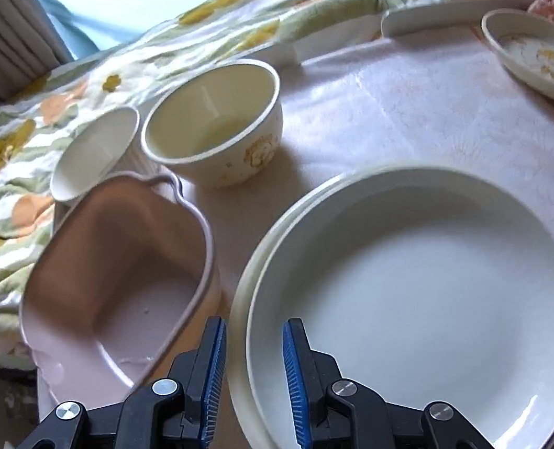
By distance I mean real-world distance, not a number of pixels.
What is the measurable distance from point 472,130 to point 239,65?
20.1 centimetres

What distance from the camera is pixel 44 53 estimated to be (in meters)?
1.00

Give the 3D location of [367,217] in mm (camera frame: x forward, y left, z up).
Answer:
(174, -50, 4)

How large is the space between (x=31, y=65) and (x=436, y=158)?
159.8 cm

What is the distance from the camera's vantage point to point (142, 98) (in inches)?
28.39

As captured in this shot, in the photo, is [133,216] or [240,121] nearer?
[133,216]

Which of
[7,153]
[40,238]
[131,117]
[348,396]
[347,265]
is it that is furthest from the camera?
[7,153]

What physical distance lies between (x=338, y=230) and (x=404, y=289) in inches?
1.92

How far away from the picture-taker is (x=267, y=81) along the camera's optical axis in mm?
233

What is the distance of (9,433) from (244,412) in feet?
3.94

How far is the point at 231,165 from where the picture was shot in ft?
0.71

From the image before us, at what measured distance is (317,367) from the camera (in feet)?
0.28

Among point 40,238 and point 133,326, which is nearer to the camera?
point 133,326

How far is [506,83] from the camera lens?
0.24 metres

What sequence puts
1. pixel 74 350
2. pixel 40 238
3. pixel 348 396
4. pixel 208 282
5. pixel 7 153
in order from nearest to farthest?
1. pixel 348 396
2. pixel 208 282
3. pixel 74 350
4. pixel 40 238
5. pixel 7 153

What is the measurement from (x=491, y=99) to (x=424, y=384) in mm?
251

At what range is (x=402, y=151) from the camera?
0.755 ft

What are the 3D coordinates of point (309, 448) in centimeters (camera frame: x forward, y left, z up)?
(6.3, -0.9, -5.3)

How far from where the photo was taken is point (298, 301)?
16.3 cm

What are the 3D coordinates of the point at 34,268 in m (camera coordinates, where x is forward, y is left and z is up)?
(0.195, 0.185, -0.032)

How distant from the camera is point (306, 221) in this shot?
16.3 cm

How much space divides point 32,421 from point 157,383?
1194mm

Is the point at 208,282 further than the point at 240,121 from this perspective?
No
